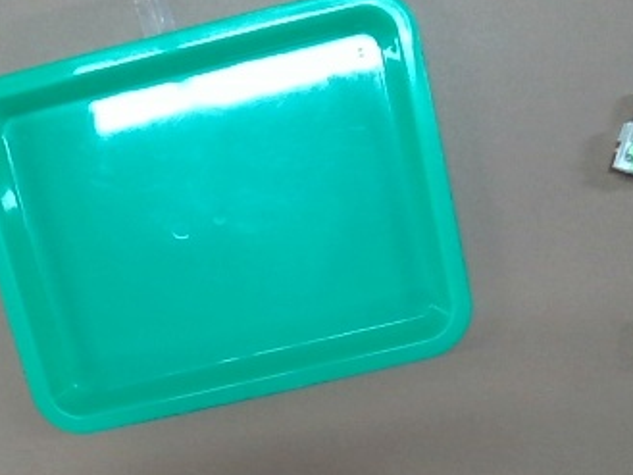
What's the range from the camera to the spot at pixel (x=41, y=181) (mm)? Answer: 547 mm, roughly.
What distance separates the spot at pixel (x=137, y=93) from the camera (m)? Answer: It's about 0.546 m away.
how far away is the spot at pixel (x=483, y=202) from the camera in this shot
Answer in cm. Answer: Roughly 56.7 cm.
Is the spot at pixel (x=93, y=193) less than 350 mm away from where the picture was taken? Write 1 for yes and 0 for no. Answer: 0
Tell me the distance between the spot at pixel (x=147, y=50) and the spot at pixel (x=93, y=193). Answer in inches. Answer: Somewhere around 4.3 in.
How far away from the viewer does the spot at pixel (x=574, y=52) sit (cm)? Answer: 56.3 cm from the camera.
